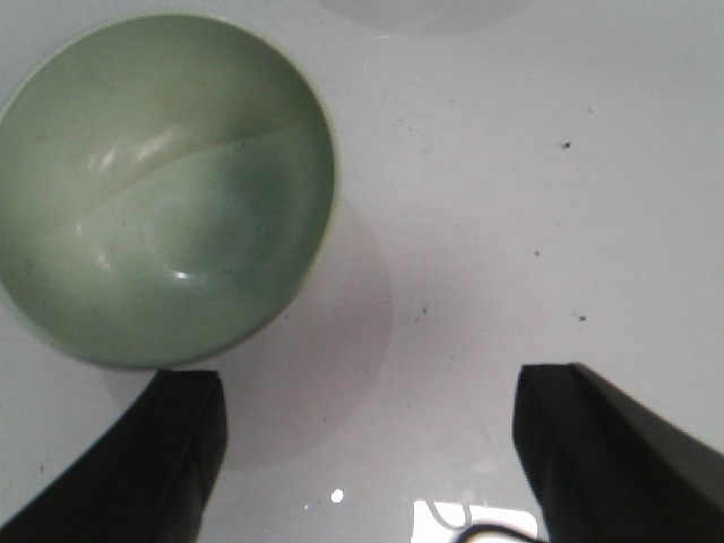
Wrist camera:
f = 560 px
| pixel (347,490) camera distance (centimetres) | 24.0 |
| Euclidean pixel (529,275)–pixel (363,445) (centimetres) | 10.8 |
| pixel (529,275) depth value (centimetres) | 25.9 |
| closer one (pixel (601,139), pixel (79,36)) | pixel (79,36) |
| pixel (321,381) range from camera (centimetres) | 24.9 |
